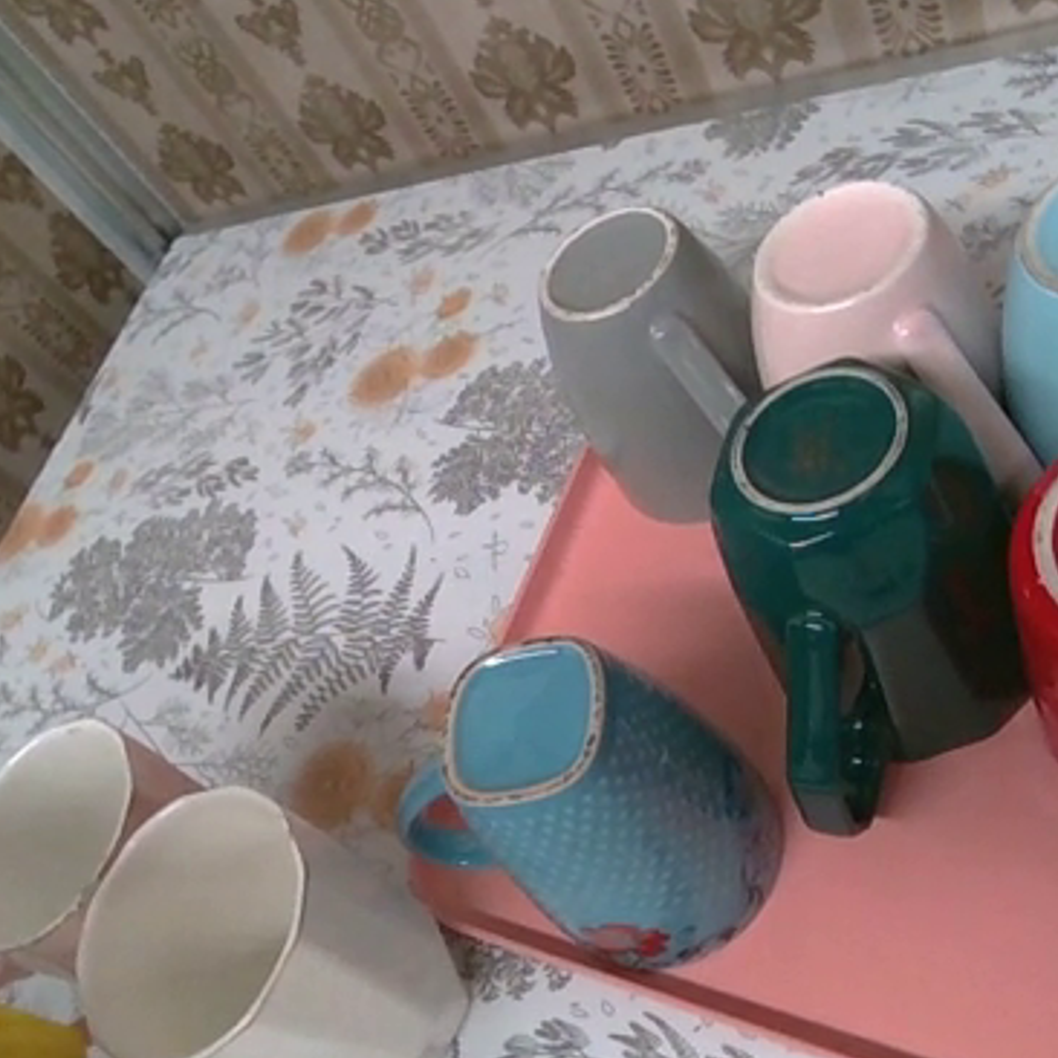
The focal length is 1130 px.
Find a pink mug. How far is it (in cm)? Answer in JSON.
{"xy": [865, 276], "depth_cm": 32.6}
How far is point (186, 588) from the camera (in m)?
0.595
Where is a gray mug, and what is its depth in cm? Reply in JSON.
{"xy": [646, 319], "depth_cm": 37.3}
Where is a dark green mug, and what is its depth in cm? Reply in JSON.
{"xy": [857, 507], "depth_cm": 27.9}
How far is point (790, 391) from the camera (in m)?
0.305
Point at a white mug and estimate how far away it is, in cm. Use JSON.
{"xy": [241, 969], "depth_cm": 37.7}
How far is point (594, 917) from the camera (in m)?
0.331
